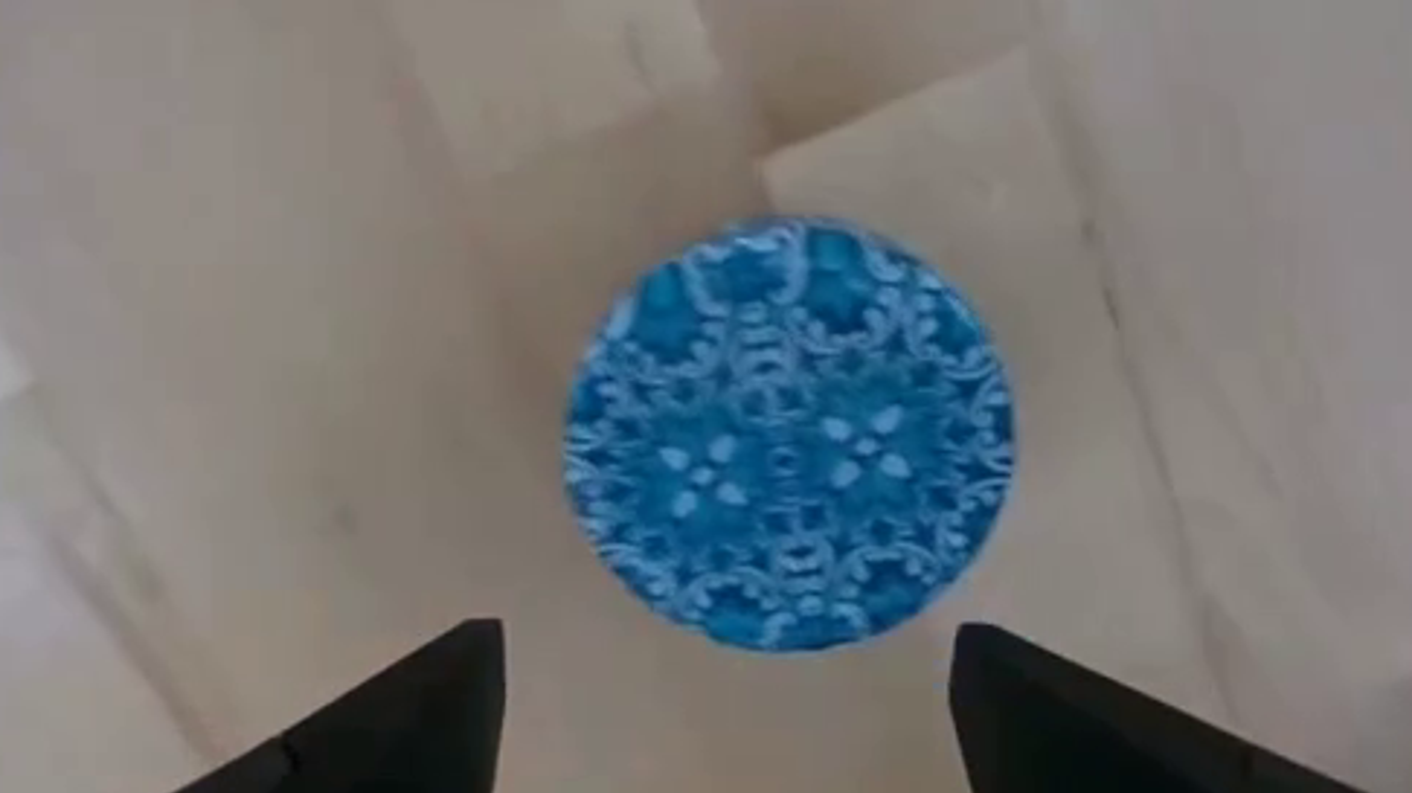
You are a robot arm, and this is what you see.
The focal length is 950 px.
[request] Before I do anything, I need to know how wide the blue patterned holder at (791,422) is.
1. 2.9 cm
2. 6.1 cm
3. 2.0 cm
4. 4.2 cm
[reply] 2
